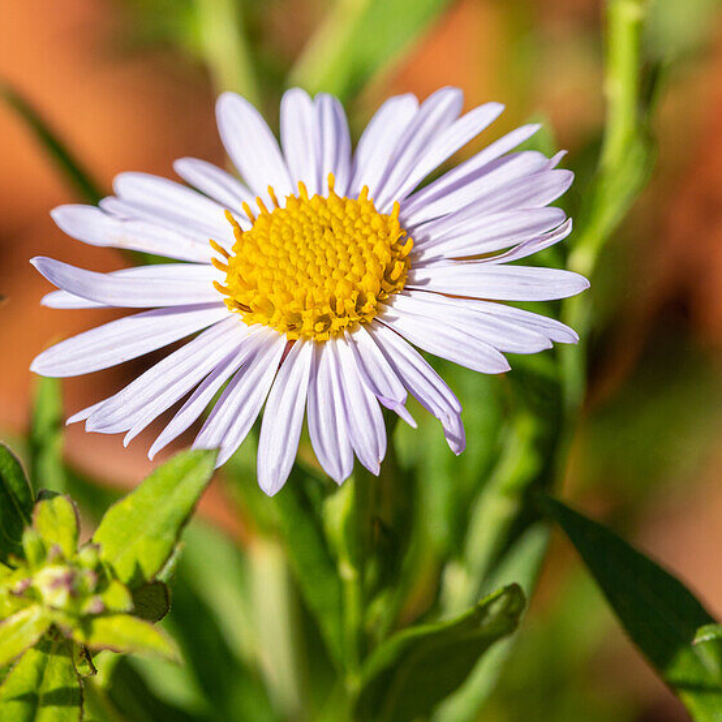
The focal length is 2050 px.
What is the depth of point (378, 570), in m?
0.136
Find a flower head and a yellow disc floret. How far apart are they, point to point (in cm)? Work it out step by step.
Flower head: pixel (316, 280), depth ≈ 13.0 cm
Yellow disc floret: pixel (313, 263), depth ≈ 13.1 cm
Offset in the image plane ≈ 0.1 cm
Depth offset = 13.1 − 13.0 = 0.1 cm
Distance = √(offset in the image plane² + depth offset²) = √(0.1² + 0.1²) = 0.1 cm
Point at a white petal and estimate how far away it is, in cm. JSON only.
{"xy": [125, 339], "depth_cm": 12.9}
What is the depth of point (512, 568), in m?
0.146
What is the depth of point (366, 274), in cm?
13.0
